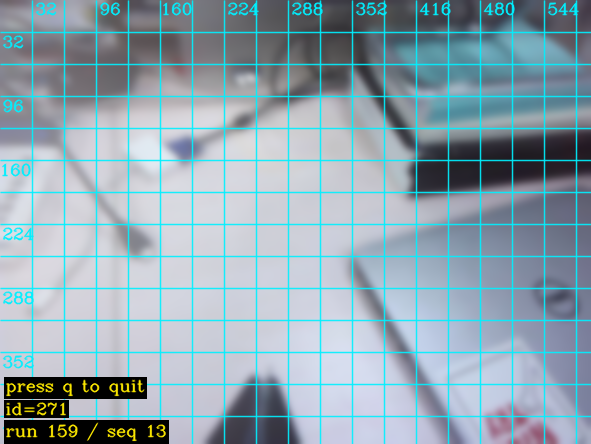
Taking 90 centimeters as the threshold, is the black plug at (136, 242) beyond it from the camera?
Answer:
No
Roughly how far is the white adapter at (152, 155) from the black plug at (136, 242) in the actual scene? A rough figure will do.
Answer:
13 centimeters
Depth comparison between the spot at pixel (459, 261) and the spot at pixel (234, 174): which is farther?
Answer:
The spot at pixel (234, 174)
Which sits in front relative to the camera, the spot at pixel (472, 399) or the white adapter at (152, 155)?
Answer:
The spot at pixel (472, 399)
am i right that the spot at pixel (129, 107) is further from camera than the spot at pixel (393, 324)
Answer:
Yes
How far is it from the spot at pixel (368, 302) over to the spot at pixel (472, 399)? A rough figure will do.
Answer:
11 centimeters
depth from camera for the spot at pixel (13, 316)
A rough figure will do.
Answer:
35 centimeters
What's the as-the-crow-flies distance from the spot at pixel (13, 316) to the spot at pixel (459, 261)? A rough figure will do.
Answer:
40 centimeters
